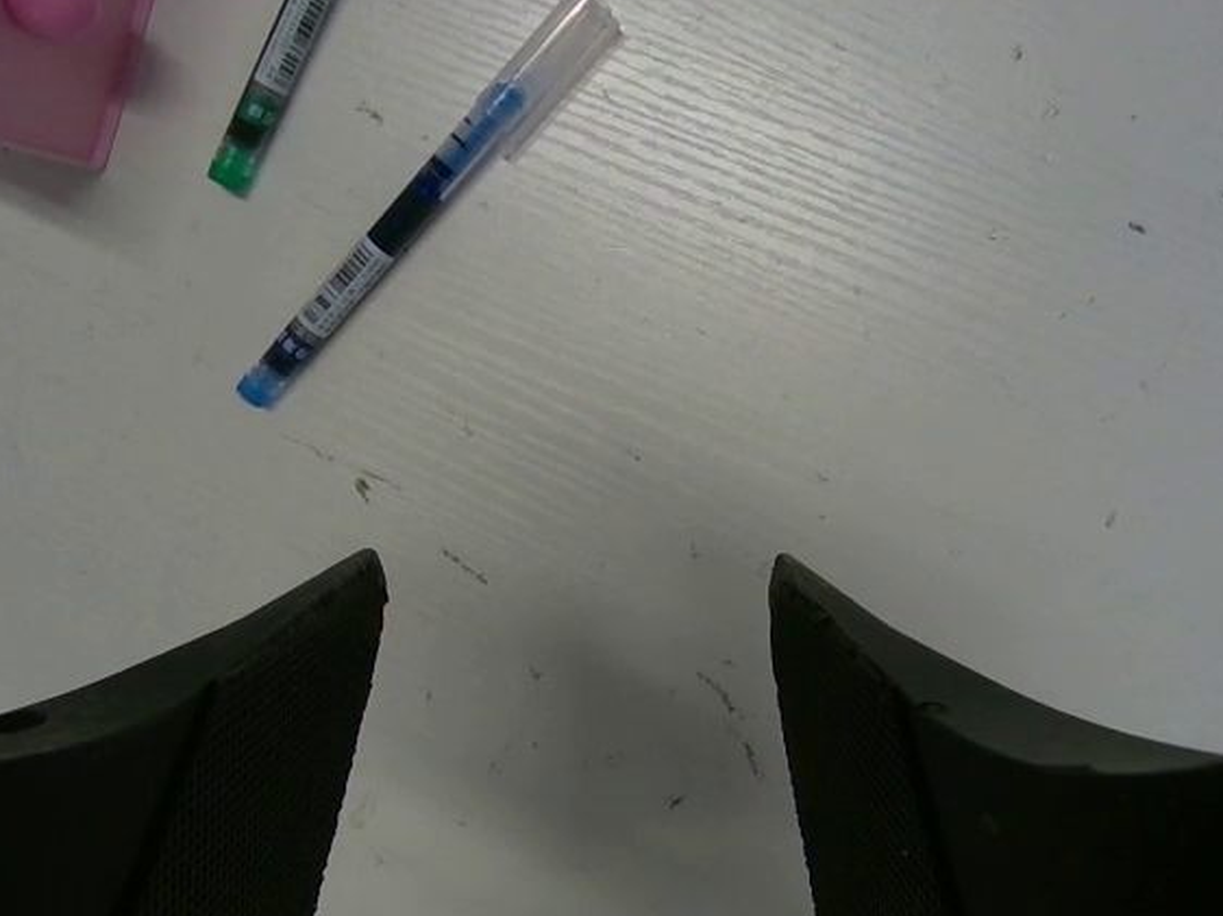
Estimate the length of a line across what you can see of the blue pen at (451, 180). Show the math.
True size ≈ 14.2 cm
Edge pixels: (260, 406), (604, 2)
Size in pixels = √((604 − 260)² + (406 − 2)²) = 531 px
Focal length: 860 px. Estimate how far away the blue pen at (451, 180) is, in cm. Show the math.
Distance = focal length × true size / size in pixels = 860 × 14.2 / 531 = 23.0 cm
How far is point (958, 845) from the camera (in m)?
0.069
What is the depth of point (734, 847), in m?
0.249
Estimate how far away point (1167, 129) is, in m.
0.204
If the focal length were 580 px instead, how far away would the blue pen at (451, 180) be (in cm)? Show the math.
Distance = focal length × true size / size in pixels = 580 × 14.2 / 531 = 15.5 cm
